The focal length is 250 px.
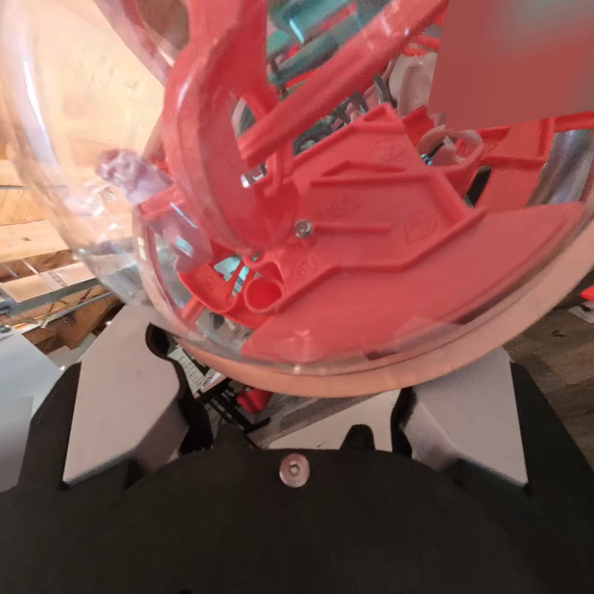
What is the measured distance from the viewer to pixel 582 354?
1.169 metres

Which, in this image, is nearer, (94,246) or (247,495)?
(247,495)

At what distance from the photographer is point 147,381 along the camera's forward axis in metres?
0.071

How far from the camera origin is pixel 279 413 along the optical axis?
264.7cm

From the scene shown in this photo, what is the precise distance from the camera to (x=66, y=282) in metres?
3.093

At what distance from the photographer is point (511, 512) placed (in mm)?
47

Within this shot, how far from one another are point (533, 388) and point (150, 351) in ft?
0.374

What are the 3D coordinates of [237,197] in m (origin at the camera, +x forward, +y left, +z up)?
(0.052, 0.012, 0.021)

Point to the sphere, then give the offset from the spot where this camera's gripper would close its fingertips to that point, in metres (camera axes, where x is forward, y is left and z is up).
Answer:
[369,257], offset (-0.099, -0.015, -0.007)

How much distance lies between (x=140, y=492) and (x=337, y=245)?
61 mm

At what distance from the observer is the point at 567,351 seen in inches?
48.15

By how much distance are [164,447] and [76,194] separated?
6.6 centimetres

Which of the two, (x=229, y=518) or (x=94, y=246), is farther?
(x=94, y=246)

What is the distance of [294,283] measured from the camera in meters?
0.057

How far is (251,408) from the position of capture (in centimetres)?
302.7

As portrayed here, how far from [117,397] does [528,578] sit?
0.090m

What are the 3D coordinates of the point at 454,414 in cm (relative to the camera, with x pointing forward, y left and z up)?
(6.3, -4.0, -3.0)
